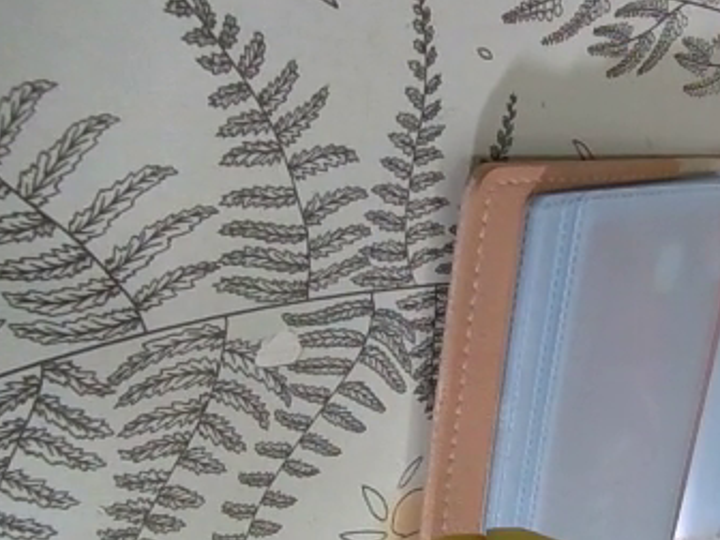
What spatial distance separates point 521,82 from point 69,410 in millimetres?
86

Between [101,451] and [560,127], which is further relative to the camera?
[560,127]

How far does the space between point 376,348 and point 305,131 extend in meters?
0.039

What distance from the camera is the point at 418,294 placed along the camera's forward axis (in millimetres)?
141

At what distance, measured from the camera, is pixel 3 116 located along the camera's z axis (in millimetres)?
98

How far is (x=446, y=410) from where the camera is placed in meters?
0.145

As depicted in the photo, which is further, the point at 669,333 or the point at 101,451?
the point at 669,333

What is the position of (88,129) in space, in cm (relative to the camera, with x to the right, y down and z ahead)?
(-3.2, -1.7, 10.4)

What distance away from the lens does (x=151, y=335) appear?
11.6 centimetres

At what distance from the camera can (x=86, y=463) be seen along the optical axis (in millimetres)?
116

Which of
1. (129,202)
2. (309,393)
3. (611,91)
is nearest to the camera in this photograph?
(129,202)

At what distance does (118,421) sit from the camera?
0.385 ft

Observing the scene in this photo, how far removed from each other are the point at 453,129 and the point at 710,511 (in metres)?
0.132

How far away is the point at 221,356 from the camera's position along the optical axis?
123 mm

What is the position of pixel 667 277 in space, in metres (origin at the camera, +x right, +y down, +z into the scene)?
(0.062, 0.002, 0.162)

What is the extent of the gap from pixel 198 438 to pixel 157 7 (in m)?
0.060

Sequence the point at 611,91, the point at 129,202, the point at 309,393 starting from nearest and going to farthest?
the point at 129,202
the point at 309,393
the point at 611,91

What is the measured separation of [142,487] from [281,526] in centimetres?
2.7

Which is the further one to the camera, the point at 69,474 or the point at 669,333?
the point at 669,333

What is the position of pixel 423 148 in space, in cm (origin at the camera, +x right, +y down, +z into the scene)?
(1.0, -1.9, 13.3)

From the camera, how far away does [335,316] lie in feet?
0.436

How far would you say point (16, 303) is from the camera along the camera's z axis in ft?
0.345

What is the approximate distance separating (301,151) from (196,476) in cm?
5.0
